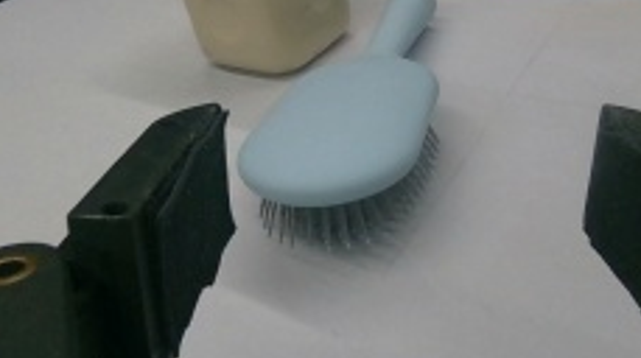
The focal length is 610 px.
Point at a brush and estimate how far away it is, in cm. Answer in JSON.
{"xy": [342, 146], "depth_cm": 21.8}
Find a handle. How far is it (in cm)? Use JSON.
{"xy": [407, 12], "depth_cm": 36.0}
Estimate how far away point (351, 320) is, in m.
0.211
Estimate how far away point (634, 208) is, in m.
0.090
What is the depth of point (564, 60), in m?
0.335
